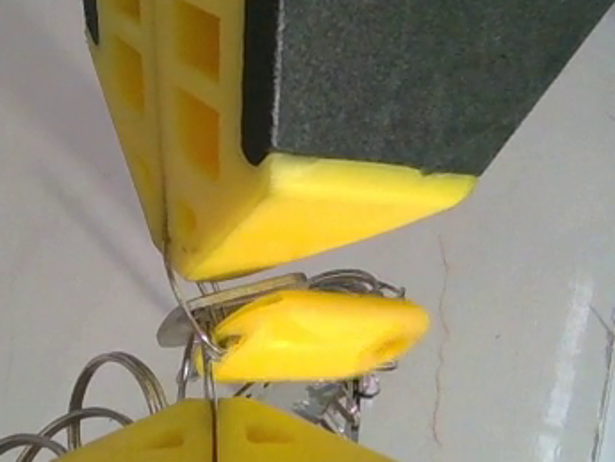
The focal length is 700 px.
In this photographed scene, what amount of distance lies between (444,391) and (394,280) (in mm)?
53

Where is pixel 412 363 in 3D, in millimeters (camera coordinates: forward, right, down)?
(330, 46, 59)

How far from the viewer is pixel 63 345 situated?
31.9cm

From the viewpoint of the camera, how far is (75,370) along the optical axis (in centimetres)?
31.6

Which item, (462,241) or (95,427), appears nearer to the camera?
(95,427)

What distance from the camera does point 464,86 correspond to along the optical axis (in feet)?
0.268

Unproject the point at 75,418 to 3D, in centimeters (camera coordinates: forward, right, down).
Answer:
(30.2, -10.1, 8.2)

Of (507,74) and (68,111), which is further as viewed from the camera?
(68,111)

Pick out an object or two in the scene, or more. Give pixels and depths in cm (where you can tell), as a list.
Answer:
- yellow-tagged key [321, 338]: 11.3 cm
- thin keyring [173, 280]

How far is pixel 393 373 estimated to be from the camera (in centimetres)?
32.7

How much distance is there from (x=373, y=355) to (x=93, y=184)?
262mm

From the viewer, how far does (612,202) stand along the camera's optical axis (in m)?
0.369

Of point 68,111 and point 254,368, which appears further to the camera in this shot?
point 68,111

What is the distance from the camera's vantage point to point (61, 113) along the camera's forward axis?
1.198 feet

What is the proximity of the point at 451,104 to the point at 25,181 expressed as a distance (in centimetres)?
31.2

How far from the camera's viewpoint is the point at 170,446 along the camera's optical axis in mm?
80

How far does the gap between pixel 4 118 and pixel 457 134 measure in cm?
33.4

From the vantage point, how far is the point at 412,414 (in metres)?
0.322
